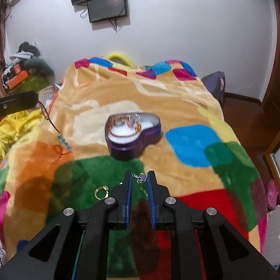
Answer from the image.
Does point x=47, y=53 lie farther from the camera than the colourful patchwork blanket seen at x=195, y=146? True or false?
true
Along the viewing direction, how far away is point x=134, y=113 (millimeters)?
254
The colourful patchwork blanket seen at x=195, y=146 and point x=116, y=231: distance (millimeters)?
174
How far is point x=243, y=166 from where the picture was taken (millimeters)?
178
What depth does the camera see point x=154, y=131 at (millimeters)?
215
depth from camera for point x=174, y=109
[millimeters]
295
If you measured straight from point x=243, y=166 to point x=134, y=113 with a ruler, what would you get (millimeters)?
230
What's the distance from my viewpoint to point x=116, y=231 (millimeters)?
126
